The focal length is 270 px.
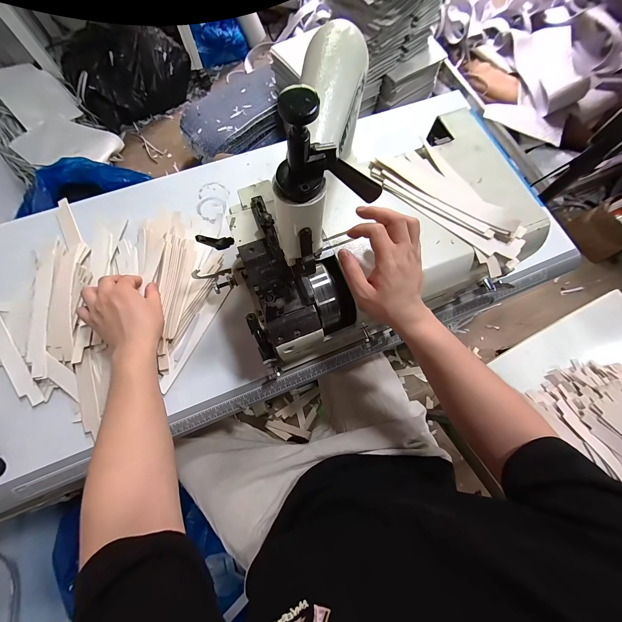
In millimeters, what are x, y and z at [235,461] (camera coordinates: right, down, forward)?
(-147, 291, 514)

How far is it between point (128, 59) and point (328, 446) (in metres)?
2.00

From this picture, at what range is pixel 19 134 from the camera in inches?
49.03

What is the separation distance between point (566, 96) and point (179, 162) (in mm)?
1958

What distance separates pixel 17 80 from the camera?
48.74 inches

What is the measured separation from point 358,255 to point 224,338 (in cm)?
28.3

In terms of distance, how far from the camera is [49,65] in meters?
1.31

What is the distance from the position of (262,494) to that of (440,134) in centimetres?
71.8

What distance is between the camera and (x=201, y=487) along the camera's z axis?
19.89 inches

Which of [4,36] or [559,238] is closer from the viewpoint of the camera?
[559,238]

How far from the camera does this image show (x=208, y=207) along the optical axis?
0.56m

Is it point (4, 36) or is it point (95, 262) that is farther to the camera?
point (4, 36)

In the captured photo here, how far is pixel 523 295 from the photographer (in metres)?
1.38

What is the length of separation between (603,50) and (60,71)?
107.51 inches

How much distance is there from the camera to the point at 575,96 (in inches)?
49.22

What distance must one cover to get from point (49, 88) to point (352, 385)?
2.02 meters

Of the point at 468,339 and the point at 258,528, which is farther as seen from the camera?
the point at 468,339

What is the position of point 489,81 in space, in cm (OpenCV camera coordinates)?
(98.2, -126.3, 145.9)

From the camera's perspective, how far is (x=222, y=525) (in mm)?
489

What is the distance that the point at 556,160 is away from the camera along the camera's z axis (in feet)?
4.12

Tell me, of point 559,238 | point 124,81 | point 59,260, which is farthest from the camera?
point 124,81

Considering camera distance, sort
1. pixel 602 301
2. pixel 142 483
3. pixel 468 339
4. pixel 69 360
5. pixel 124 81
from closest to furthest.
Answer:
pixel 142 483 < pixel 69 360 < pixel 602 301 < pixel 468 339 < pixel 124 81

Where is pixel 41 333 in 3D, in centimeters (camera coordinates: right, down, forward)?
(-46.0, 3.9, 45.4)
